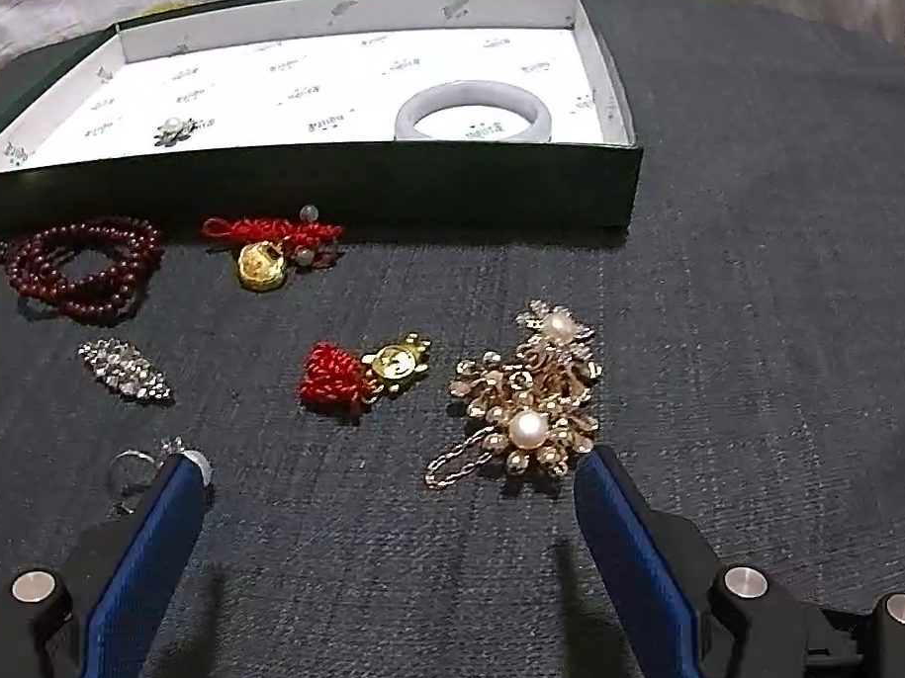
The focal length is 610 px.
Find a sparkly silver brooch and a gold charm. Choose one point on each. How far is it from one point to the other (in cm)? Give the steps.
Sparkly silver brooch: at (115, 360), depth: about 17.9 cm
Gold charm: at (395, 364), depth: about 16.9 cm
Difference across the image: about 8.9 cm
Depth difference = 17.9 - 16.9 = 1.0 cm
Straight-line distance = sqrt(difference across the image^2 + depth difference^2) = sqrt(8.9^2 + 1.0^2) = 9.0 cm
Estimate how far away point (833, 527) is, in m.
0.117
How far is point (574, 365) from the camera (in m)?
0.158
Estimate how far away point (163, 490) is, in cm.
9.8
